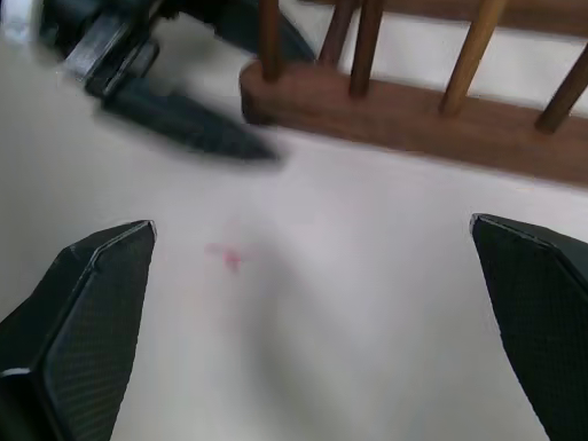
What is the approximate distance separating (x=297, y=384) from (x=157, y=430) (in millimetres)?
45

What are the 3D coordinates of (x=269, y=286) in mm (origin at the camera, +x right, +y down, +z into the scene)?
(-9, 24, 162)

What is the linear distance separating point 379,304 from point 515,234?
7.7 cm

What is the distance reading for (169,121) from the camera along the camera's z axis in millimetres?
165

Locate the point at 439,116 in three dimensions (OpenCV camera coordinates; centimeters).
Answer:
(5.8, -4.2, 18.2)

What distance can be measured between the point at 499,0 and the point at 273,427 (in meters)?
0.150

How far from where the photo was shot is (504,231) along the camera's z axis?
8.9cm

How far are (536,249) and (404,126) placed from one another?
11.2 centimetres

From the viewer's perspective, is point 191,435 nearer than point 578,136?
Yes

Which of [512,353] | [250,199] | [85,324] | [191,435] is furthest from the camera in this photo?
[250,199]

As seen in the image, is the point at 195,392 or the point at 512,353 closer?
the point at 512,353

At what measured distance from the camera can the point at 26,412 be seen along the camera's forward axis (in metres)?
0.056

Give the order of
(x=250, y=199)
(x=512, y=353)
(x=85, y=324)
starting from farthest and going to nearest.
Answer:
(x=250, y=199) > (x=512, y=353) > (x=85, y=324)

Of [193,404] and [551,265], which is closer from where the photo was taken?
[551,265]

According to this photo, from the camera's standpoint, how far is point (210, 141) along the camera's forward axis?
171mm

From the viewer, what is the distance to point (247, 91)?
0.186 meters

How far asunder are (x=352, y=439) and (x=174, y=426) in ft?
0.177

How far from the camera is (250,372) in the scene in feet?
0.484

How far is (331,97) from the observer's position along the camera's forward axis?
185 mm

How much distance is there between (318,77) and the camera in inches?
7.46

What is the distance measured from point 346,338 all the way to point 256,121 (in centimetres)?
9.8

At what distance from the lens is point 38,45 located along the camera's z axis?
15.5 centimetres

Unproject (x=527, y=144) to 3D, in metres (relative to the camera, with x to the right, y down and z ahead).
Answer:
(0.092, -0.030, 0.180)
